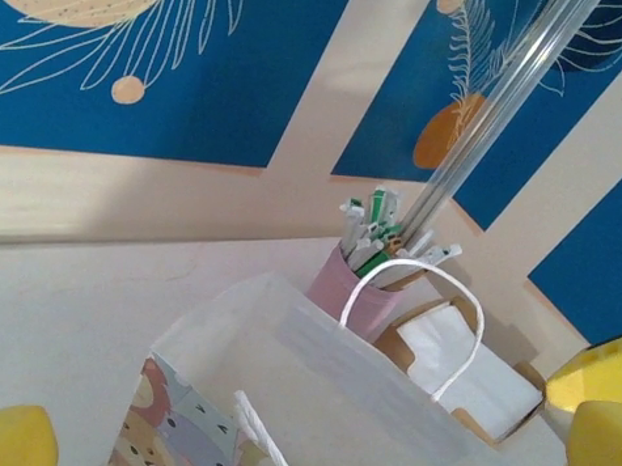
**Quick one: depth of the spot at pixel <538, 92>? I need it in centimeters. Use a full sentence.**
Along the camera's viewing axis, the spot at pixel <538, 92> is 86.8 cm out.

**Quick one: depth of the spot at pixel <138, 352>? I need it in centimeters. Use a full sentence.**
Along the camera's viewing axis, the spot at pixel <138, 352> is 57.2 cm out.

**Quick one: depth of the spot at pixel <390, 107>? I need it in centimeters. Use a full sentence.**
Along the camera's viewing axis, the spot at pixel <390, 107> is 79.5 cm out.

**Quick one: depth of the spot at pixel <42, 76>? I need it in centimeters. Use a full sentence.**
Along the camera's viewing axis, the spot at pixel <42, 76> is 51.0 cm out.

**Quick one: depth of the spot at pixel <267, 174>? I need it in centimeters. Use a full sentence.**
Along the camera's viewing axis, the spot at pixel <267, 174> is 76.6 cm out.

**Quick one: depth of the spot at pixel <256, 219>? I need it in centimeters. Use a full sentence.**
Along the camera's viewing axis, the spot at pixel <256, 219> is 82.2 cm out.

